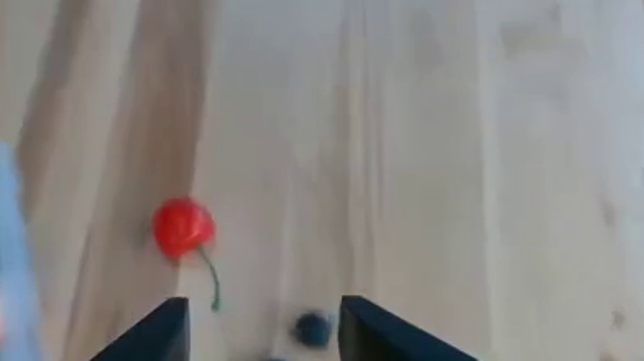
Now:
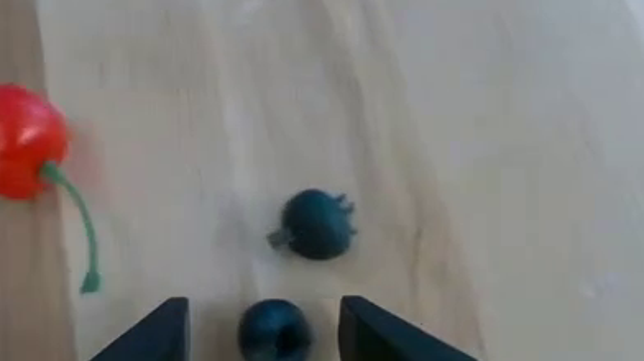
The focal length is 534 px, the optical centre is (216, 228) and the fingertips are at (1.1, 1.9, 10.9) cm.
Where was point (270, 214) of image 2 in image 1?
[291, 316]
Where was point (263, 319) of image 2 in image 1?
out of view
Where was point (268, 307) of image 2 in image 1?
out of view
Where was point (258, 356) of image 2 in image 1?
out of view
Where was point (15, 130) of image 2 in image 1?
[191, 224]
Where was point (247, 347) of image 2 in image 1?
out of view
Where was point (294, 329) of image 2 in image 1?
out of view
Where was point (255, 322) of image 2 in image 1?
out of view
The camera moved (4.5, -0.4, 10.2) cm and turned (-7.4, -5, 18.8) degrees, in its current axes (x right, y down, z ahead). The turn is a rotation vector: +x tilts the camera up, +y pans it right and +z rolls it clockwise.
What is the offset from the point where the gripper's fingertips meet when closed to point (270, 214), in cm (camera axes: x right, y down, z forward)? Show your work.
Same point in image 1: (291, 316)
Lens distortion: small
Without the rotation = (291, 316) rotated by (7.4, 5, -18.8) degrees = (351, 212)
Disparity in x = 351 − 270 = 81 px
Pixels from centre = 351 − 216 = 135 px
Depth = (focal length × move right − pixels from centre × move ahead) / disparity = (534 × 4.5 − 135 × 10.2) / 81 = (2403 − 1377) / 81 = 1026 / 81 = 12.7 cm
Right of the camera = (x − centre x) × depth / focal length = (270 − 216) × 12.7 / 534 = 1.3 cm
Down from the camera = (y − centre y) × depth / focal length = (214 − 228) × 12.7 / 534 = -0.3 cm
From the fingertips = (right, down, depth) − fingertips = (1.3, -0.3, 12.7) − (1.1, 1.9, 10.9) = (0.2, -2.2, 1.8) cm
If I closed now, would that point be between the fingertips? no
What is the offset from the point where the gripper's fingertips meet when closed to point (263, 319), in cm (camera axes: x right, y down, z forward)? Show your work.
Same point in image 1: out of view, so can't triangulate
Estimated depth ≈ 10.9 cm
Right of the camera = (x − centre x) × depth / focal length = (263 − 216) × 10.9 / 534 = 1.0 cm
Down from the camera = (y − centre y) × depth / focal length = (319 − 228) × 10.9 / 534 = 1.9 cm
From the fingertips = (right, down, depth) − fingertips = (1.0, 1.9, 10.9) − (1.1, 1.9, 10.9) = (-0.1, 0.0, 0.0) cm
If I closed now, would that point be between the fingertips? yes
